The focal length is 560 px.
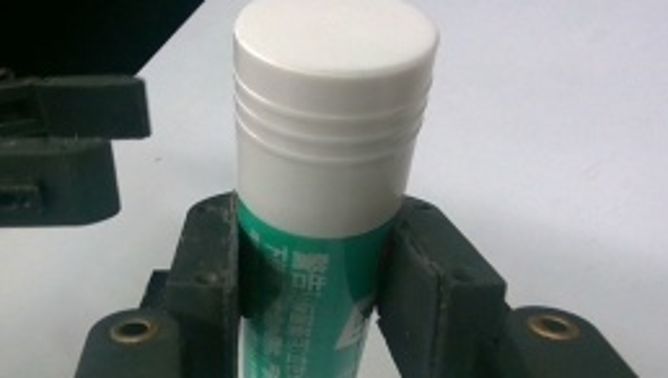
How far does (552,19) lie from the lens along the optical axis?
30.5cm

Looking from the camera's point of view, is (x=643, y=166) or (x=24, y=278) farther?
(x=24, y=278)

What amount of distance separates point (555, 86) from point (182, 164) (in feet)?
0.75

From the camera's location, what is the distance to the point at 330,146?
6.7cm

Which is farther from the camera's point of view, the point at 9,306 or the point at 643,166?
the point at 9,306

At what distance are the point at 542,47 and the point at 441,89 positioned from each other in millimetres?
51

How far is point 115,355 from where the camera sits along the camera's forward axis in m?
0.06

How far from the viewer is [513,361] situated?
0.07m

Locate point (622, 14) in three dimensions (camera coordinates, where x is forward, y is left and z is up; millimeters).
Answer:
(286, -133, 82)

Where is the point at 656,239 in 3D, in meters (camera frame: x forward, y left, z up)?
(0.212, -0.111, -0.018)

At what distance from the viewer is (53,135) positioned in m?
0.20

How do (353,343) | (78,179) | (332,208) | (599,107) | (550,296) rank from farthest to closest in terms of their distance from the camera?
(599,107) → (550,296) → (78,179) → (353,343) → (332,208)

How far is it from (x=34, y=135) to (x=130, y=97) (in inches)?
1.55

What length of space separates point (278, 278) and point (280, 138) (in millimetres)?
26

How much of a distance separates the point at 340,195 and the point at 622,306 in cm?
16.5

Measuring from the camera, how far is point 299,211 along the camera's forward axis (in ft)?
0.24

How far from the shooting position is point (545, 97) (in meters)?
0.28

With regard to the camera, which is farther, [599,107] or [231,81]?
[231,81]

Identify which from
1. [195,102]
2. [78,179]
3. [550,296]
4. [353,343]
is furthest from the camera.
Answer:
[195,102]

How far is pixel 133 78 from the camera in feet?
0.69

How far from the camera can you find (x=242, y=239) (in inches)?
3.29

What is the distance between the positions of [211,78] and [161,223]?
14.1 cm

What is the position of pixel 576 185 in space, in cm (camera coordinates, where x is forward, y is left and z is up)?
(23.9, -9.5, 0.1)
